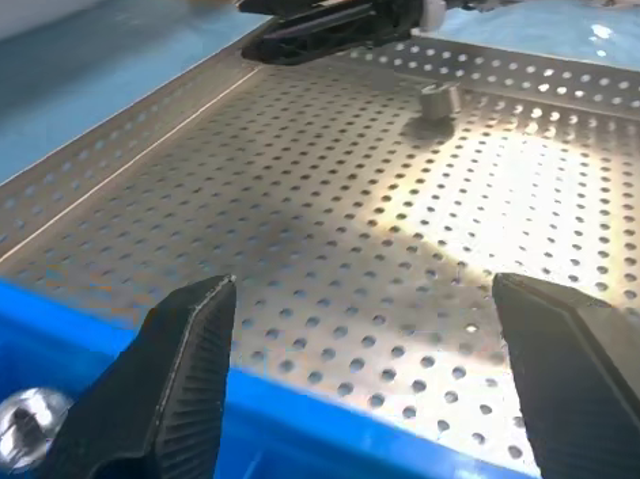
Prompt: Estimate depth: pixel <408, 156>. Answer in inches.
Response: 15.8 in

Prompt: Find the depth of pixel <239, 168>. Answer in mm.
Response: 384 mm

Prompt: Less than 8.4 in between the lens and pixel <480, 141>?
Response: No

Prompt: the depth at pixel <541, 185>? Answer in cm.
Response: 37.1 cm

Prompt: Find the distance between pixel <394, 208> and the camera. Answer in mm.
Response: 348 mm

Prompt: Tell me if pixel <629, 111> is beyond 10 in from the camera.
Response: Yes

